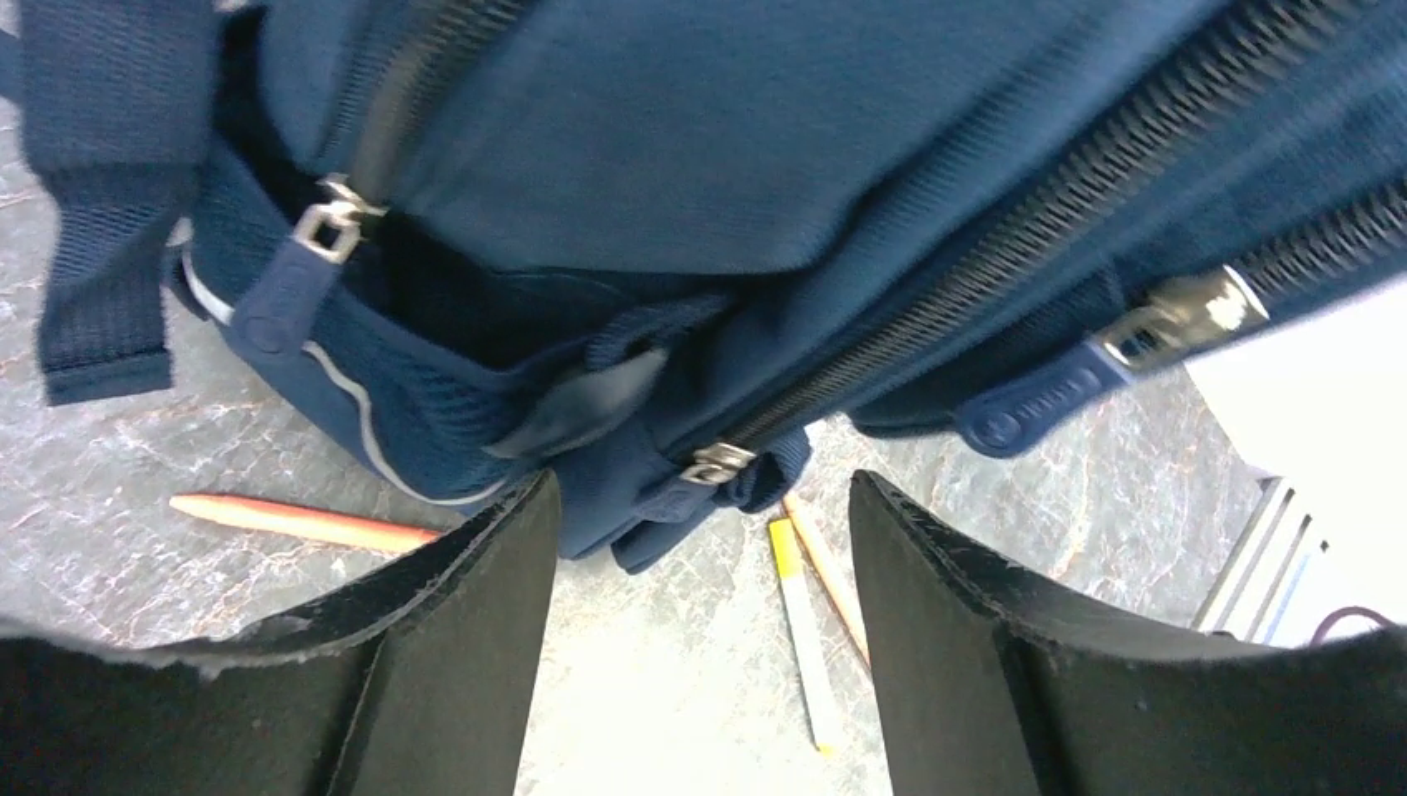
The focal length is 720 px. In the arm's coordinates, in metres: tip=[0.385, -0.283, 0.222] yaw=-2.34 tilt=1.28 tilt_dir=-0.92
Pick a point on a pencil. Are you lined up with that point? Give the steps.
Pencil: pixel (818, 695)
Spot straight below the gripper: (705, 490)
Error right in the image ≈ 0.165 m
Error up in the image ≈ -0.049 m
Image right, in the arm's axes = (cos(yaw), sin(yaw)) = (cos(-2.34), sin(-2.34)) = (-0.696, -0.718)
Image up, in the arm's axes = (-sin(yaw), cos(yaw)) = (0.718, -0.696)
Move = error right * image right + error up * image up = 0.165 * (-0.696, -0.718) + (-0.049) * (0.718, -0.696) = (-0.150, -0.084) m
Goal = tip + move = (0.385, -0.283) + (-0.150, -0.084) = (0.235, -0.367) m
Distance to move = sqrt((-0.150)^2 + (-0.084)^2) = 0.172 m
Lined up (within 0.02 m)? 0.172 >= 0.02, so no
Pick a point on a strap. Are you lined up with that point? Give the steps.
Strap: pixel (133, 199)
Spot straight below the gripper: (705, 490)
Error right in the image ≈ -0.103 m
Error up in the image ≈ 0.033 m
Image right, in the arm's axes = (cos(yaw), sin(yaw)) = (cos(-2.34), sin(-2.34)) = (-0.696, -0.718)
Image up, in the arm's axes = (-sin(yaw), cos(yaw)) = (0.718, -0.696)
Move = error right * image right + error up * image up = -0.103 * (-0.696, -0.718) + 0.033 * (0.718, -0.696) = (0.095, 0.051) m
Goal = tip + move = (0.385, -0.283) + (0.095, 0.051) = (0.480, -0.232) m
Distance to move = sqrt(0.095^2 + 0.051^2) = 0.108 m
Lined up (within 0.02 m)? 0.108 >= 0.02, so no
